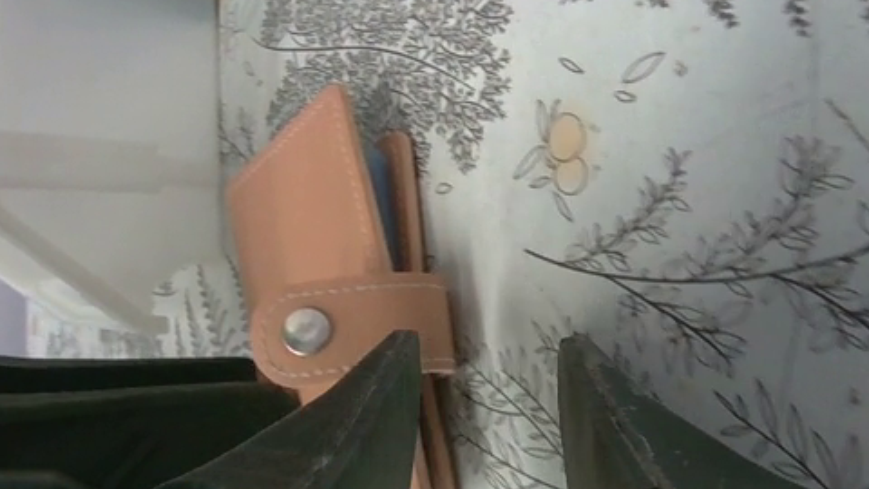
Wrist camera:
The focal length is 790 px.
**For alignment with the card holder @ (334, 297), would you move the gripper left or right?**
left

